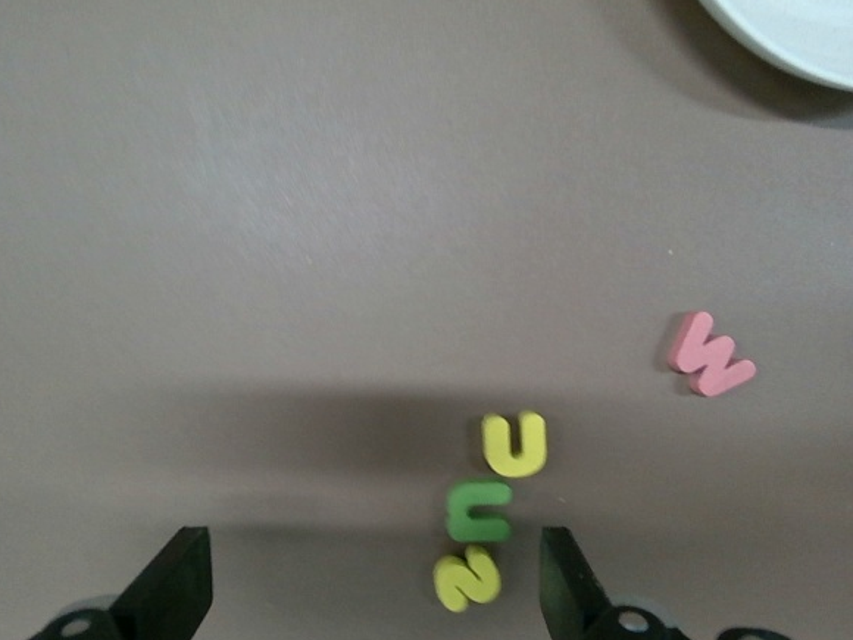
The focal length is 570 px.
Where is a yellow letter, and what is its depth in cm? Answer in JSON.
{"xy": [461, 578], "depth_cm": 22.2}
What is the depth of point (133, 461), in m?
0.213
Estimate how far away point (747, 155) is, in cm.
23.1
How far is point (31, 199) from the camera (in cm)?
20.5
